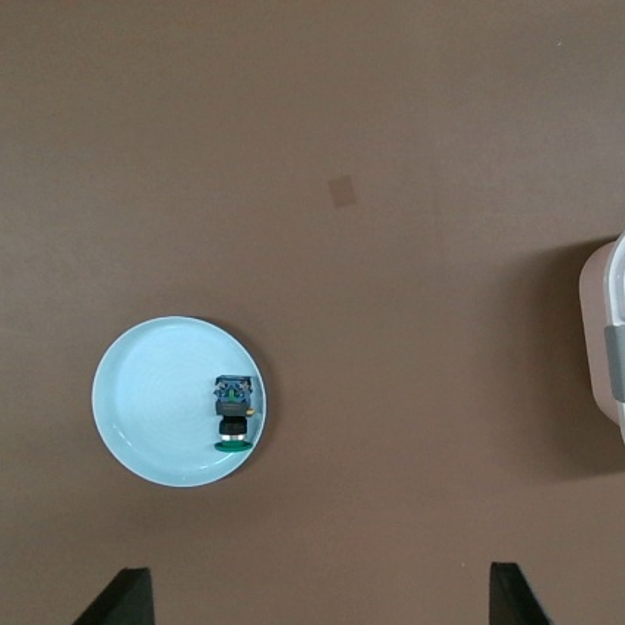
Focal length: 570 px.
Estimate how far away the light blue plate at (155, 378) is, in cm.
61.7
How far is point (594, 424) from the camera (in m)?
0.624
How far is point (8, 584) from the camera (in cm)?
64.9
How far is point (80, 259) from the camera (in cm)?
60.0
